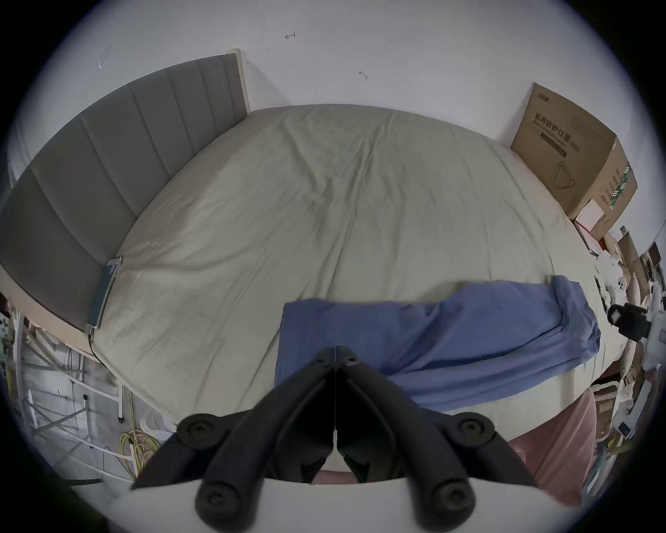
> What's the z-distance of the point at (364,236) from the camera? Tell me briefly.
Seen from the camera, the point at (364,236) lies at a depth of 28.2 cm.
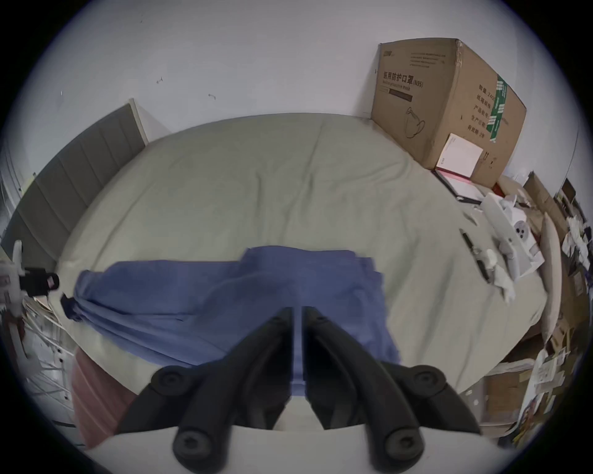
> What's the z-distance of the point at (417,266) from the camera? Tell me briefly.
Seen from the camera, the point at (417,266) lies at a depth of 24.7 cm.
